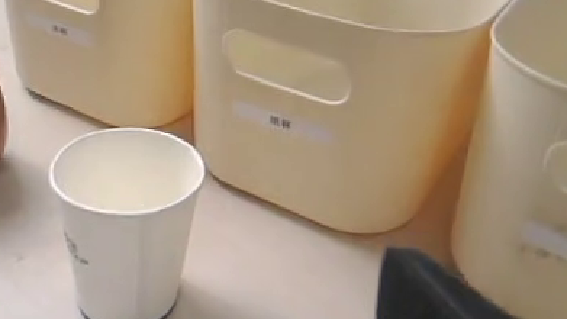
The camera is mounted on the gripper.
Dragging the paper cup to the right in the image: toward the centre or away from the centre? toward the centre
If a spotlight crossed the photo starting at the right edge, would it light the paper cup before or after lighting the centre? after
